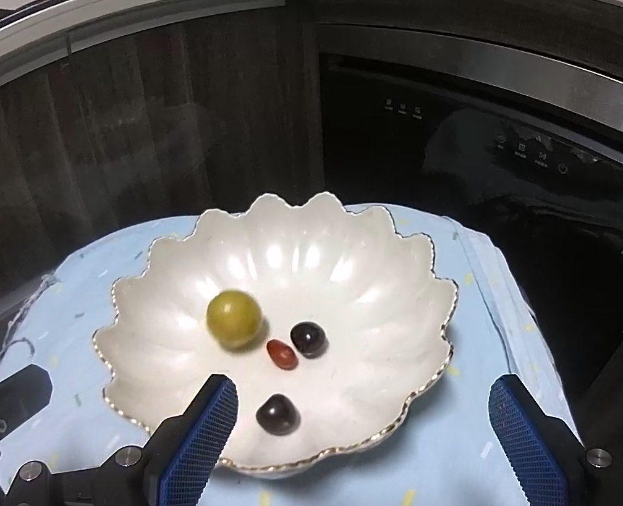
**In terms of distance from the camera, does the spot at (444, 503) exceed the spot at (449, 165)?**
nope

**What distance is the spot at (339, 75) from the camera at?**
58cm

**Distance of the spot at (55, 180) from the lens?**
48cm

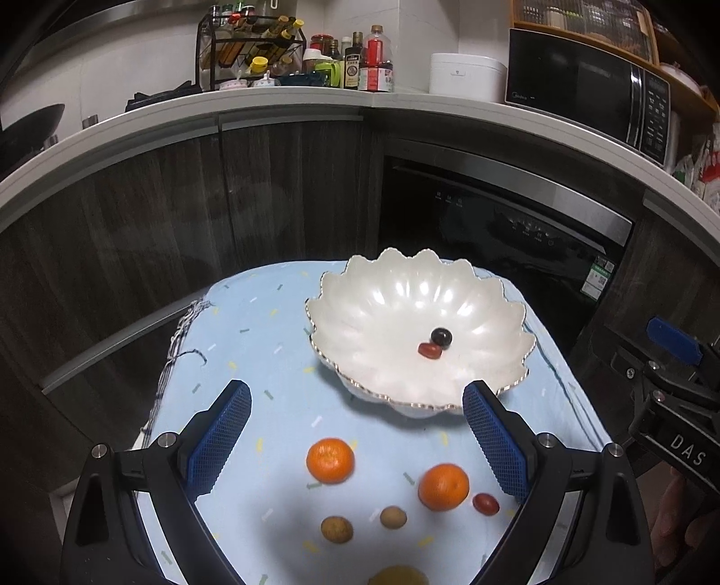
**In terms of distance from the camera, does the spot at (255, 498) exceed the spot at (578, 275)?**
nope

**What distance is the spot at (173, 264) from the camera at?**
45cm

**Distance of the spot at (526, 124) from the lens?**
33cm

